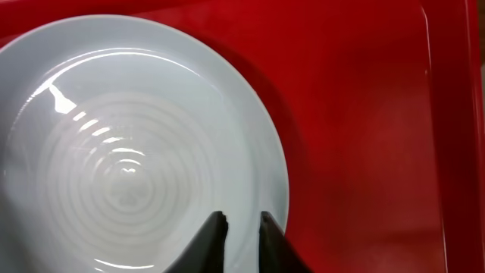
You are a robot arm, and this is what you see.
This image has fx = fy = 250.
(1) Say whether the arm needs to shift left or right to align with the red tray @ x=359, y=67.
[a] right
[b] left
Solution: [a]
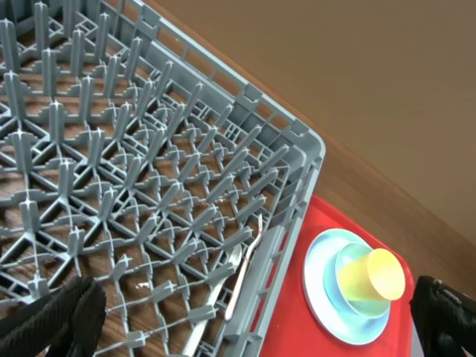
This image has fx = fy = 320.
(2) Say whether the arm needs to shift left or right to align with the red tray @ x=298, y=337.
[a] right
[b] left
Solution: [a]
